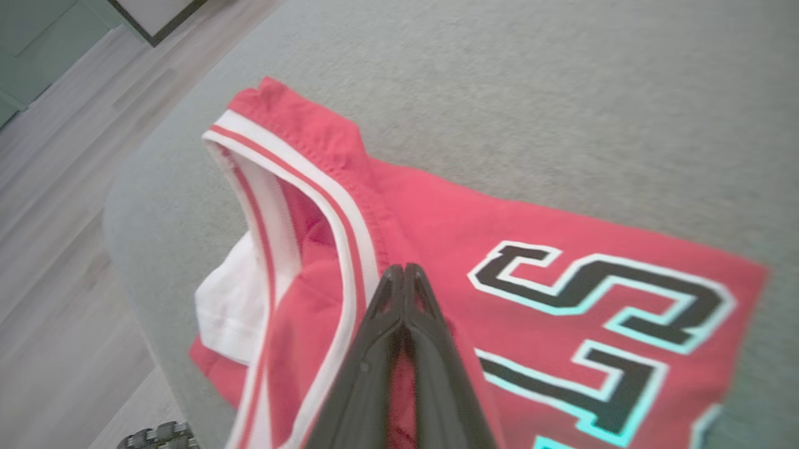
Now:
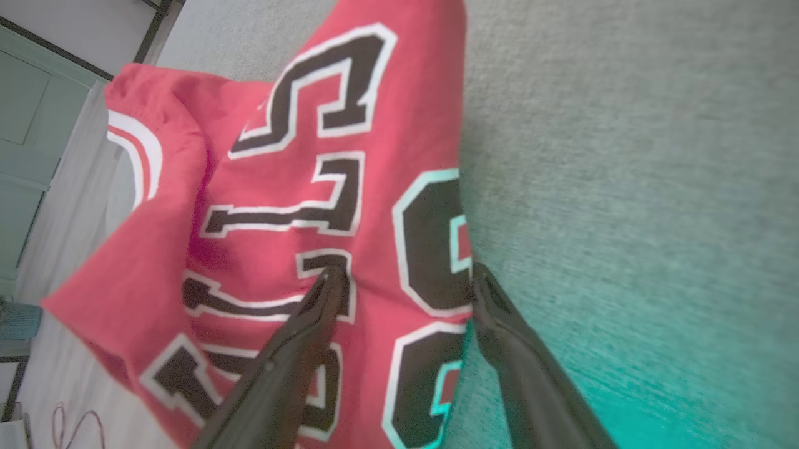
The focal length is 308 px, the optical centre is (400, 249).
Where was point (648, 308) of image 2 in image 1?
out of view
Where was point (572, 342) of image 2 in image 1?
out of view
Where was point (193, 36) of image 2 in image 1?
[282, 52]
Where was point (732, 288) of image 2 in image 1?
out of view
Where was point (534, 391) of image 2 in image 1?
on the gripper
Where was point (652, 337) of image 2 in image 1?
out of view
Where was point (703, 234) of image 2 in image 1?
out of view
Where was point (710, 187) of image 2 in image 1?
out of view
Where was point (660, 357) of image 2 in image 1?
out of view
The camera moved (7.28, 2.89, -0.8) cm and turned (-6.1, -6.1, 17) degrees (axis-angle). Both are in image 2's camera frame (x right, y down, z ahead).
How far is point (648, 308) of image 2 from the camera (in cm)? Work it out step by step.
Match in image 1: out of view, so can't triangulate
Depth ≈ 7.6 cm
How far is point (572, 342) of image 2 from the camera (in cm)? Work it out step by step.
Match in image 1: out of view, so can't triangulate
Depth ≈ 8.4 cm
